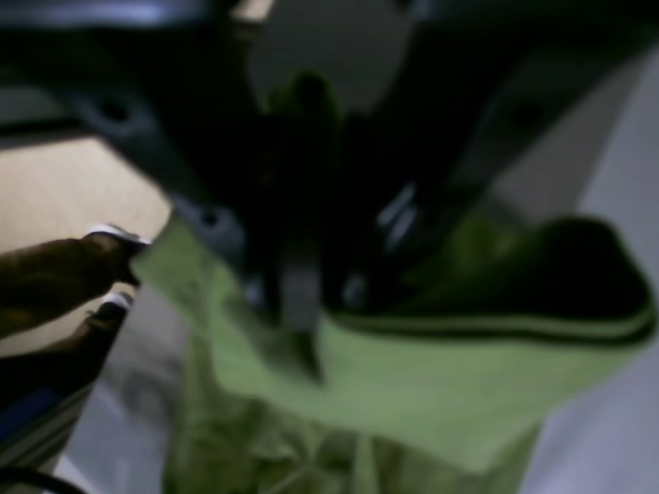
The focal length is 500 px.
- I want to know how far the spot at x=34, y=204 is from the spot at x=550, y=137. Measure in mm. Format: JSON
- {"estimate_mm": 1449}
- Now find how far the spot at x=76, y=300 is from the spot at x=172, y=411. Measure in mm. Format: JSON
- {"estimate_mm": 848}
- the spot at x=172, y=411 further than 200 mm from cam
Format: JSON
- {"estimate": true}
